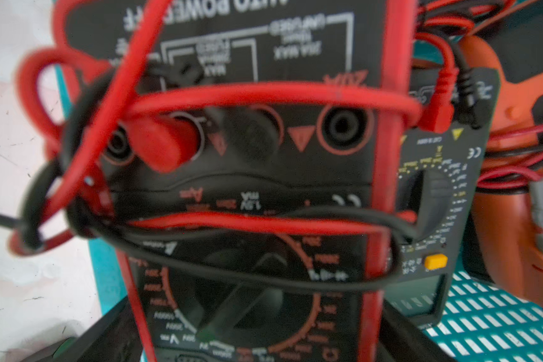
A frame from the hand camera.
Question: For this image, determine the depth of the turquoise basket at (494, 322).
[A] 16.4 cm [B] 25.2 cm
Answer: A

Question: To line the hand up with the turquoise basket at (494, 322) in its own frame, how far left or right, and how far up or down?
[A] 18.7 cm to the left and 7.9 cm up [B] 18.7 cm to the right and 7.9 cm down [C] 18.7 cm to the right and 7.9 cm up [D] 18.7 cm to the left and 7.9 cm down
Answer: B

